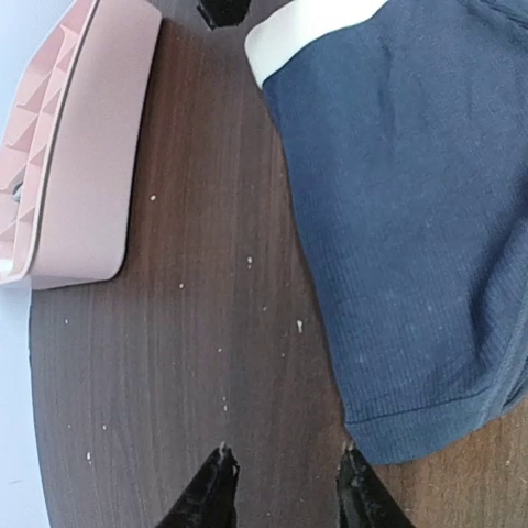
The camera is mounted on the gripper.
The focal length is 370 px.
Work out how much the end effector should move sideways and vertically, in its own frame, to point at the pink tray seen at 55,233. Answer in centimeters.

left: 15.6 cm, up: 2.2 cm

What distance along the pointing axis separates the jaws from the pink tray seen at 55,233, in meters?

0.146 m

